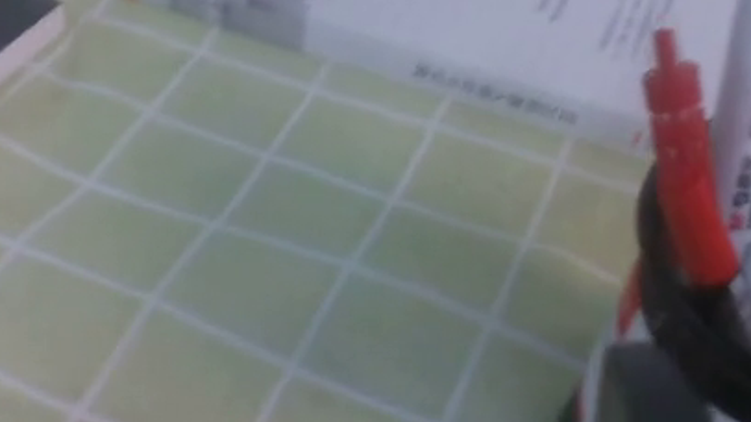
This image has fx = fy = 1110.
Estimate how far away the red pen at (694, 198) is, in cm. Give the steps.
True size ≈ 1.1 cm
Opposite edges: (660, 207), (716, 193)
Size in the image = √((716 − 660)² + (207 − 193)²) = 58 px
Distance = focal length × true size ÷ size in the image = 1110 × 1.1 ÷ 58 = 21.1 cm
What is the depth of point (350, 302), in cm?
34.7
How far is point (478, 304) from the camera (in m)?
0.35
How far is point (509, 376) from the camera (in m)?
0.33
